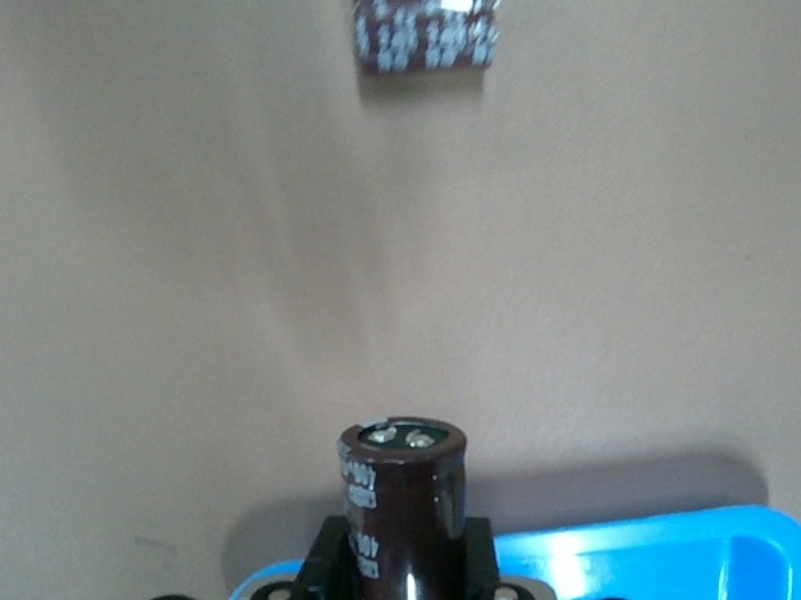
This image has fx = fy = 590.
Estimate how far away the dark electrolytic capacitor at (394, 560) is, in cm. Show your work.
True span ≈ 2.4 cm
Endpoints: (357, 560), (462, 560)
Apparent span = 462 − 357 = 105 px
Depth = focal length × true span ÷ apparent span = 590 × 2.4 ÷ 105 = 13.5 cm
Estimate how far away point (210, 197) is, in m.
0.232
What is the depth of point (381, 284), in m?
0.245
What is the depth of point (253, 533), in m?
0.275
